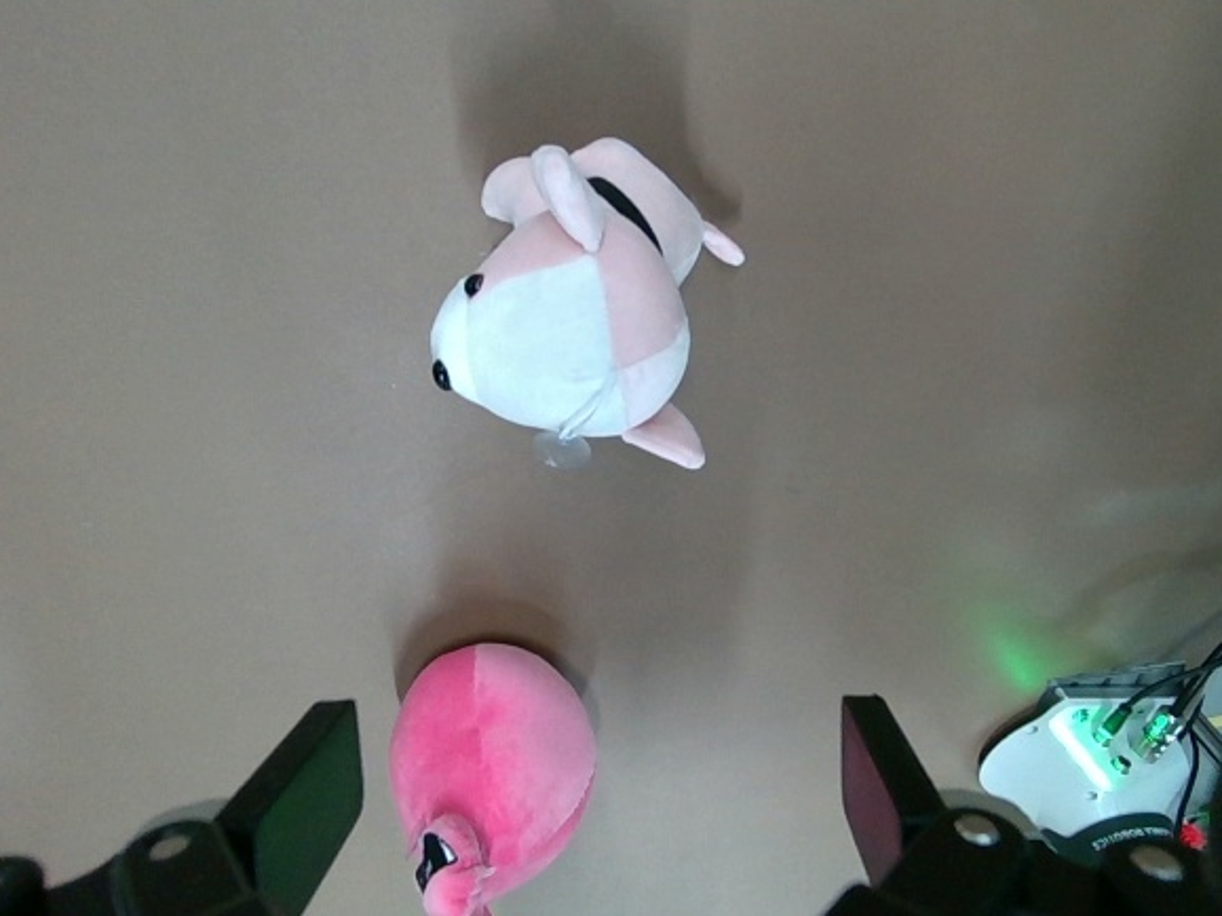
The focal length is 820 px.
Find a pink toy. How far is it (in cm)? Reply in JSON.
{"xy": [492, 758], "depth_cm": 54.5}
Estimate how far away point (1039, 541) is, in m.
0.697
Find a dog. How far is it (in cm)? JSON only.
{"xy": [577, 326], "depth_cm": 33.7}
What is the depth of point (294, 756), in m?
0.126
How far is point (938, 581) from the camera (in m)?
0.700
